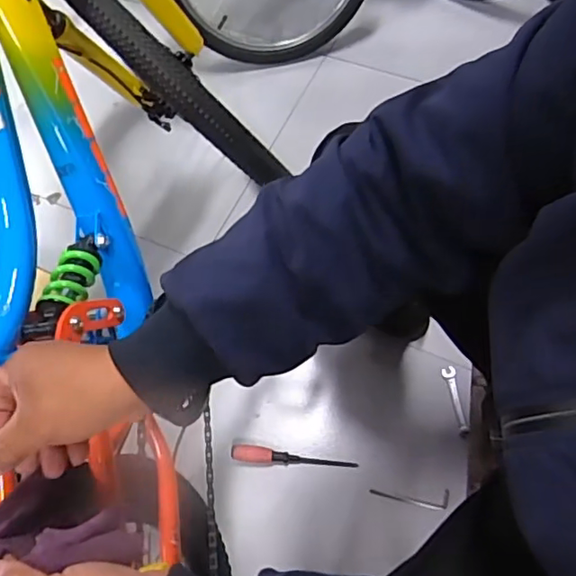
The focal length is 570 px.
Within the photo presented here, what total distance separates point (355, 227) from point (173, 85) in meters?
0.449

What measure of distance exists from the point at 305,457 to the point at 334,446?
50 mm

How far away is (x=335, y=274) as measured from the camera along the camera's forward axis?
399 millimetres

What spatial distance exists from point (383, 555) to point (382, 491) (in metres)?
0.093

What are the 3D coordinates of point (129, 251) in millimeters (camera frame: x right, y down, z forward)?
(-183, -42, 660)

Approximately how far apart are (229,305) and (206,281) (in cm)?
3.1

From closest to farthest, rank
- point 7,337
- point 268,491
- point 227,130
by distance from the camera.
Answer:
point 7,337, point 227,130, point 268,491

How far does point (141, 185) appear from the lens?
118.9 cm

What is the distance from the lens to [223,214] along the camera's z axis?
1138 mm

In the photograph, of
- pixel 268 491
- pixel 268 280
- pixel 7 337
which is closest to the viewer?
pixel 268 280

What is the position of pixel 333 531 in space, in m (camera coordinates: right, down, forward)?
(0.068, 0.365, 0.859)

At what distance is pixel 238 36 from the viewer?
136.3cm

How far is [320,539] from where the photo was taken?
2.794ft

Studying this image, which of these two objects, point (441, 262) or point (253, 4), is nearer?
point (441, 262)

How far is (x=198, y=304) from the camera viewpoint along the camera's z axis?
1.228 feet

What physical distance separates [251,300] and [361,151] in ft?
0.415

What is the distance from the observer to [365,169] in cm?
38.5

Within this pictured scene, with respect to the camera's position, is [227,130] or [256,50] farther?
[256,50]

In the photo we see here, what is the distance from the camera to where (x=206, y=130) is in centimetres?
78.7

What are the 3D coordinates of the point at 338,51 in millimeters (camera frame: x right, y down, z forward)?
(118, -547, 1324)

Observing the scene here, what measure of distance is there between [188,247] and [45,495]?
2.347 ft

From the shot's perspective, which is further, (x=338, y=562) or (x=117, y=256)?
(x=338, y=562)

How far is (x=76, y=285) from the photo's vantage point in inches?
22.86
